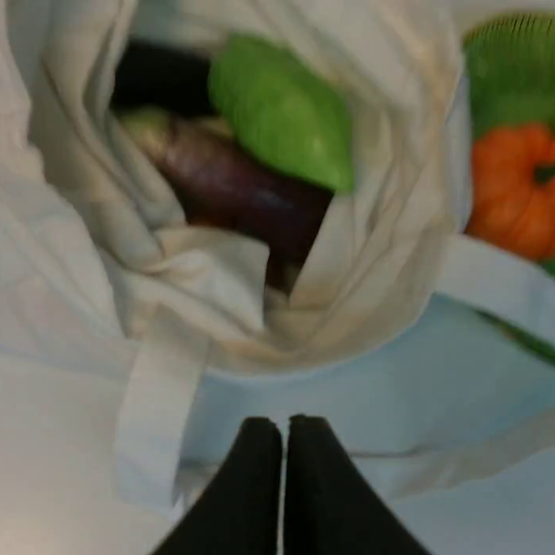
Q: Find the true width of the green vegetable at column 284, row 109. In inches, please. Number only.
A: 1.7
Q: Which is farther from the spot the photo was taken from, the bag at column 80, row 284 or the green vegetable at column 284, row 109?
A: green vegetable
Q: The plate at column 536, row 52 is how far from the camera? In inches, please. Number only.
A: 18.2
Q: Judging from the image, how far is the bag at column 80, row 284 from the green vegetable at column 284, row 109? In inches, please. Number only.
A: 4.5
